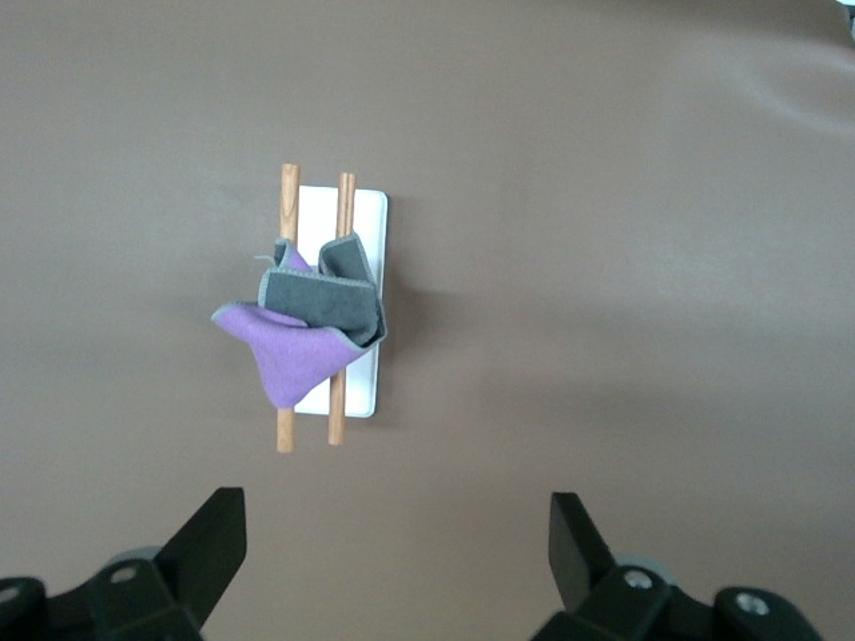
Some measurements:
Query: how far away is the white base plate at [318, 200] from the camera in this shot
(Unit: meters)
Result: Approximately 0.536 m.
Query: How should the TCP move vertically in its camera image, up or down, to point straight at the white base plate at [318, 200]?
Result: Should be up.
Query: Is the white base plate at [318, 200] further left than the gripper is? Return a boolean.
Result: true
